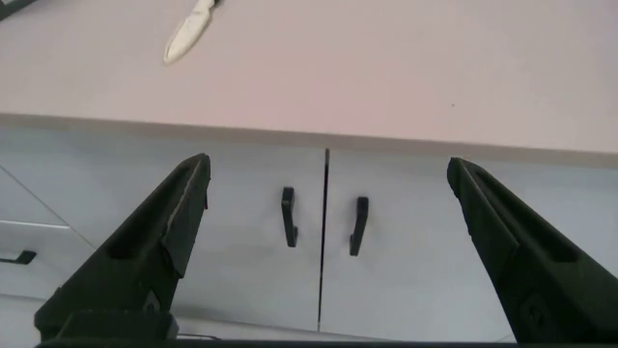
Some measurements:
* **deeper of the surface at (562, 89) and the surface at (332, 223):** surface at (332, 223)
* **depth at the surface at (57, 228) (mm):** 476
* **the surface at (113, 84) distance from the surface at (562, 89) (mm):** 413
